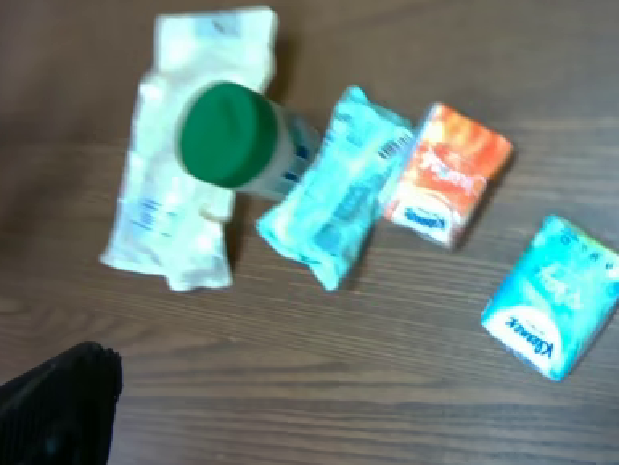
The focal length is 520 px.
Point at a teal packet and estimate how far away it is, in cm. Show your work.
Position in the image: (549, 309)
Endpoints: (518, 355), (596, 241)
Span in the image = √((596 − 518)² + (355 − 241)²) = 138 px
True span ≈ 7.4 cm
Distance from the camera = focal length × true span / span in the image = 520 × 7.4 / 138 = 27.9 cm
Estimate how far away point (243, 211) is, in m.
0.414
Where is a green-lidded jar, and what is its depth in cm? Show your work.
Position in the image: (246, 142)
Endpoints: (183, 115), (305, 170)
Span in the image = √((305 − 183)² + (170 − 115)²) = 134 px
True span ≈ 8.7 cm
Distance from the camera = focal length × true span / span in the image = 520 × 8.7 / 134 = 33.8 cm
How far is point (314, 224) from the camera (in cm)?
33.9
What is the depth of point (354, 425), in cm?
33.9
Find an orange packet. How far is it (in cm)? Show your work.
Position in the image: (460, 153)
Endpoints: (419, 233), (475, 122)
Span in the image = √((475 − 419)² + (233 − 122)²) = 124 px
True span ≈ 7.3 cm
Distance from the camera = focal length × true span / span in the image = 520 × 7.3 / 124 = 30.6 cm
